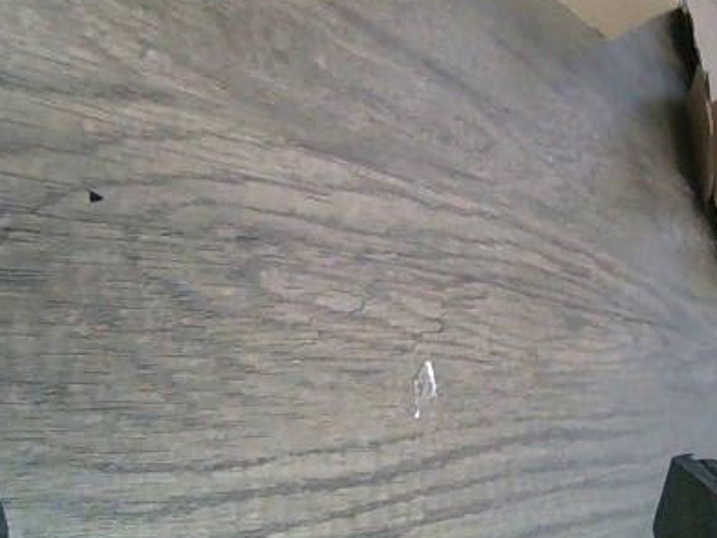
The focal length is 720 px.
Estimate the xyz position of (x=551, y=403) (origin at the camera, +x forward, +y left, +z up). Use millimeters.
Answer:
(332, -87, -61)

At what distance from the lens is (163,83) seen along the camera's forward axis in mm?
211

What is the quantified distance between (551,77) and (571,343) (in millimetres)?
160

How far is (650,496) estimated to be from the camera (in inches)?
15.08

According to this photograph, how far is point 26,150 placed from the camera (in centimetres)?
17.4

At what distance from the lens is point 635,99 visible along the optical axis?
1.710 feet

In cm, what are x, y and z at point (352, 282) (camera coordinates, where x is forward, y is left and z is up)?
(25.2, 0.2, -0.5)

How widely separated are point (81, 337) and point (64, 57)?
0.076 m

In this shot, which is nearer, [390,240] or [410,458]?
[410,458]

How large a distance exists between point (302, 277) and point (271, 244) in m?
0.016

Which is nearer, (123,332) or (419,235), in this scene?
(123,332)

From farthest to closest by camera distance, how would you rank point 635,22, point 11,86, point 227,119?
point 635,22
point 227,119
point 11,86

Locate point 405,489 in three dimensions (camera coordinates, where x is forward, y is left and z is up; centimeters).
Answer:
(24.8, -1.6, -7.5)

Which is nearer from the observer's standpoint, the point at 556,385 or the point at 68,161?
the point at 68,161

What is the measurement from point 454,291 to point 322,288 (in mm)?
76

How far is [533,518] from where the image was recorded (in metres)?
0.300

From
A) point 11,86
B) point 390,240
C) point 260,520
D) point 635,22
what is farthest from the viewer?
point 635,22

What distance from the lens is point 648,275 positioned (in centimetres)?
45.7

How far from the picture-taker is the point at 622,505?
14.11 inches

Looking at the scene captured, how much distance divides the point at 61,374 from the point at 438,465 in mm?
145

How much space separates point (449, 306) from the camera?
0.291 metres

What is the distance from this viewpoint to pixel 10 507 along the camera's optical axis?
153 mm

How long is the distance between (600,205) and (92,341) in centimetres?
33.1
